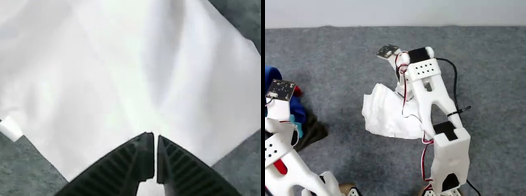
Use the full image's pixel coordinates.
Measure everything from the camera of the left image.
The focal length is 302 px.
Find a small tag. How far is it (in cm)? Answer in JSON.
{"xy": [10, 129], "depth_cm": 20.7}
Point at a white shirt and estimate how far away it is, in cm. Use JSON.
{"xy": [109, 45], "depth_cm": 18.5}
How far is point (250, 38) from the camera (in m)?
0.18
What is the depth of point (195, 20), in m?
0.18
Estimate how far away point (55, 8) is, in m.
0.18
